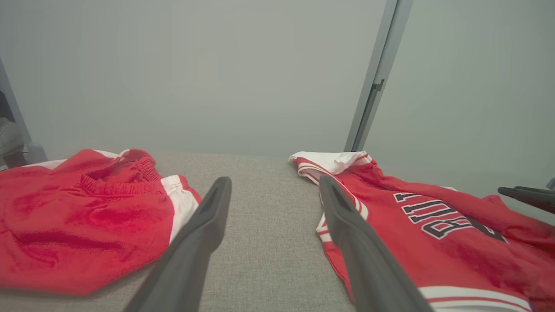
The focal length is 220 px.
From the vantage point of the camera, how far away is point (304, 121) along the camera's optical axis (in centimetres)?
68.3

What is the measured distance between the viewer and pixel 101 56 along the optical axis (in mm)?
547

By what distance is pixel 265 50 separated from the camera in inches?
23.01

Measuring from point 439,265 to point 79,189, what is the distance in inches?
16.31

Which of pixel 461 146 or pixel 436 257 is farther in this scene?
pixel 461 146

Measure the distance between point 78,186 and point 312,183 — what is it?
12.37 inches

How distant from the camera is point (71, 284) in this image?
0.15 m

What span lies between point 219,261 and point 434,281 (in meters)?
0.20

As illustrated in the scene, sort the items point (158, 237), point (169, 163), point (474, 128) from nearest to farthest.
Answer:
1. point (158, 237)
2. point (169, 163)
3. point (474, 128)

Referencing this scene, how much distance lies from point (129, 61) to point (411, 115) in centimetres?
83.0

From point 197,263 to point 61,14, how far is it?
0.74 meters

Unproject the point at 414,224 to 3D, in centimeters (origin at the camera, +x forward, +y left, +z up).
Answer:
(26.9, -17.2, -8.7)

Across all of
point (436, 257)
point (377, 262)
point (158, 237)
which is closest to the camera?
point (377, 262)

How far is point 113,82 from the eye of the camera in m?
0.58

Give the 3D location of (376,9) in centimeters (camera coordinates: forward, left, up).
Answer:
(56.9, -25.4, 37.7)

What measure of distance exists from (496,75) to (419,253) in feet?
2.57

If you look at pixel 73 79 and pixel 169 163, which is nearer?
pixel 169 163

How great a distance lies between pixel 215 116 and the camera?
0.65 m

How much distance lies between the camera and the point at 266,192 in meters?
0.31

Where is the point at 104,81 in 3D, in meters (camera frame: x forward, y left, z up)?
(0.573, 0.449, 0.194)

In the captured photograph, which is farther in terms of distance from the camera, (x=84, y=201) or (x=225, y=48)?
(x=225, y=48)

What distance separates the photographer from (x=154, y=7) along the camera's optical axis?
51.5 centimetres

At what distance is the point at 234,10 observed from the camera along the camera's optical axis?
53.7 centimetres
